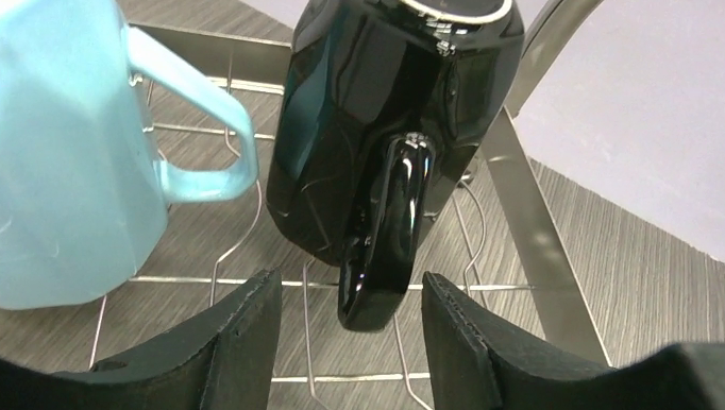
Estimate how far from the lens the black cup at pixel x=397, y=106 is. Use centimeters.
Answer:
About 13 cm
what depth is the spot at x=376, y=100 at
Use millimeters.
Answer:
About 128 mm
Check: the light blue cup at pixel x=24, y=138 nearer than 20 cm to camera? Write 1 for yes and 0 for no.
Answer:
1
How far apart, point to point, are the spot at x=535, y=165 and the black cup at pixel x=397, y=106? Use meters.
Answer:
About 0.26 m
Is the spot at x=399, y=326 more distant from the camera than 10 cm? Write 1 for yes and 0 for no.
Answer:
1
